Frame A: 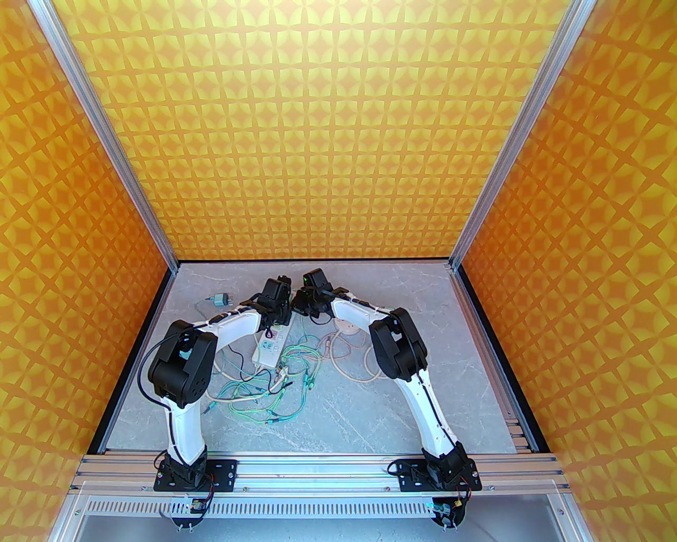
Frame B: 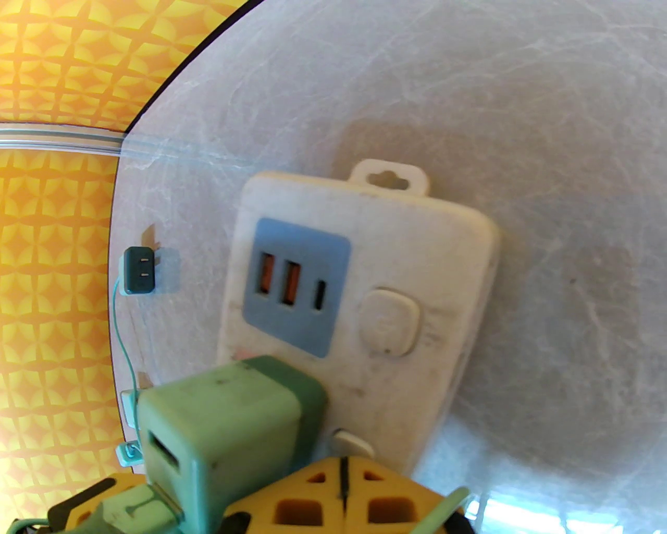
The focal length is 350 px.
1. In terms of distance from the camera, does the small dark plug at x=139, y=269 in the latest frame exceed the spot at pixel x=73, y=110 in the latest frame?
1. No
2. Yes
1.
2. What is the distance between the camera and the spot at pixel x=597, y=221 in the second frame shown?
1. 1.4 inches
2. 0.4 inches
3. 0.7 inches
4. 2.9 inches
4.
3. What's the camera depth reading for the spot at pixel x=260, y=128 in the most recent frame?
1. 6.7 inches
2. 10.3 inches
1.
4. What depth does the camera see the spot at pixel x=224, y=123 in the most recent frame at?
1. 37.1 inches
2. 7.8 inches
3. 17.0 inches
2.
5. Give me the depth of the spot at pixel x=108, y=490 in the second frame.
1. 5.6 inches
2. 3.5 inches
2.
